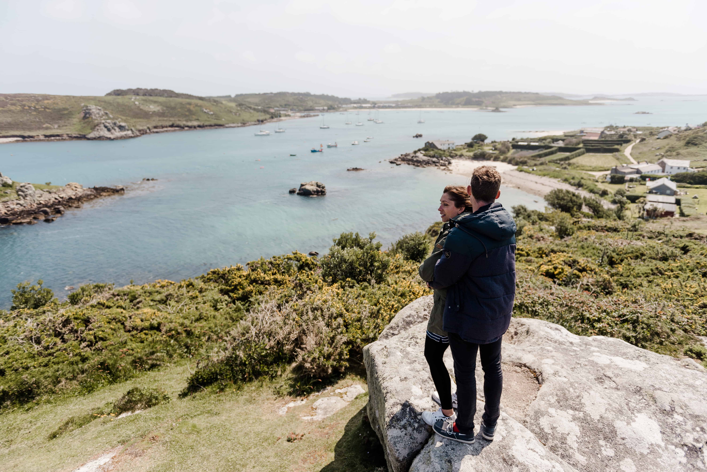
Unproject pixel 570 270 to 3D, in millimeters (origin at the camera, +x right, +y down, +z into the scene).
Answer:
(8221, 1295, 12633)

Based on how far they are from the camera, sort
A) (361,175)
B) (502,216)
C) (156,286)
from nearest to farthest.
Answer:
(502,216), (156,286), (361,175)

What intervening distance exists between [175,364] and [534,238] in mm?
21829

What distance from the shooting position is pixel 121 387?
25.4ft

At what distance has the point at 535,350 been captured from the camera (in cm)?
512

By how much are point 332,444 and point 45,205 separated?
50852 millimetres

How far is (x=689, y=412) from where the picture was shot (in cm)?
365

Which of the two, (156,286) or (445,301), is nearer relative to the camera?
(445,301)

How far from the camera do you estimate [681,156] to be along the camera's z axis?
221 ft

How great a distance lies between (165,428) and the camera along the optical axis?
562 cm

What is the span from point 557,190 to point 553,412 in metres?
43.8

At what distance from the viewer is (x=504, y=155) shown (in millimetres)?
78062

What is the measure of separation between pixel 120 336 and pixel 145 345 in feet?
2.80

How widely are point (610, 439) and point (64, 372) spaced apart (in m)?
10.4

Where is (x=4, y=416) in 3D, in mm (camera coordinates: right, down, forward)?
(-7056, 3646, 6766)

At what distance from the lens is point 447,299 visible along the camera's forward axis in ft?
10.3

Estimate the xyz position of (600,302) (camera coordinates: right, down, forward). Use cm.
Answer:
(629, 170, 850)

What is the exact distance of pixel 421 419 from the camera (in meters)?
3.79

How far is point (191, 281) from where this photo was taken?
48.8 ft

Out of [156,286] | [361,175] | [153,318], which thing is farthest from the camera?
[361,175]

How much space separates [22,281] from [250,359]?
27135 mm

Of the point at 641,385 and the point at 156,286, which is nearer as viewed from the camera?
the point at 641,385
